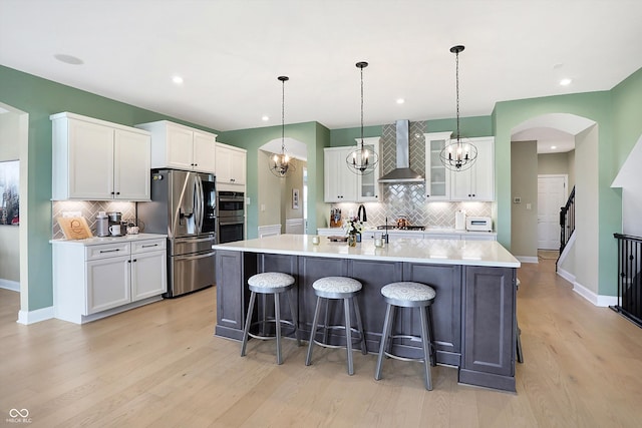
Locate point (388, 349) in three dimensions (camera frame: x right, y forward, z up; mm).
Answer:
(574, 2797, -1148)

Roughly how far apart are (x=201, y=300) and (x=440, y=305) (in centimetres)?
328

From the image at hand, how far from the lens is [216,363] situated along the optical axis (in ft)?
8.97

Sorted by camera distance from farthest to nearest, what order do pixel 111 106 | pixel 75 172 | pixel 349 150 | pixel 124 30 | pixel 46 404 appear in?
1. pixel 349 150
2. pixel 111 106
3. pixel 75 172
4. pixel 124 30
5. pixel 46 404

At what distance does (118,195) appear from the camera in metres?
4.31

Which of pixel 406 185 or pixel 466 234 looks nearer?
pixel 466 234

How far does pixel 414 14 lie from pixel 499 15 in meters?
0.67

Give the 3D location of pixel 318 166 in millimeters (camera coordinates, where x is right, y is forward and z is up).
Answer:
(-45, 5941, 849)

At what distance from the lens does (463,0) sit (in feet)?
7.98

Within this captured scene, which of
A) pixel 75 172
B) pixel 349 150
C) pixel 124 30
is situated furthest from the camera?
pixel 349 150

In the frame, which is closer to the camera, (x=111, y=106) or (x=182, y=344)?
(x=182, y=344)

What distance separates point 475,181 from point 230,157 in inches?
165

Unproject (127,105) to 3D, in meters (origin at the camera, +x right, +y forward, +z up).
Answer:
(-2.77, 4.73, 1.55)

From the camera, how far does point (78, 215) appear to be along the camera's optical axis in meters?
4.11

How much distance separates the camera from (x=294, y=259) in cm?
321

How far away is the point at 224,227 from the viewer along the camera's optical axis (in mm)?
5719

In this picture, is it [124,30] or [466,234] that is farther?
[466,234]

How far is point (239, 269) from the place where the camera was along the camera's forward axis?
320cm

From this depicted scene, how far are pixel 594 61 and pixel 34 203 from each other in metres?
6.25

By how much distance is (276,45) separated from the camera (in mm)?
3094

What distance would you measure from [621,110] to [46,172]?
688 cm

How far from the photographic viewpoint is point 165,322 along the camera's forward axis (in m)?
3.71

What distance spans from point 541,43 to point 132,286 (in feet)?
16.9
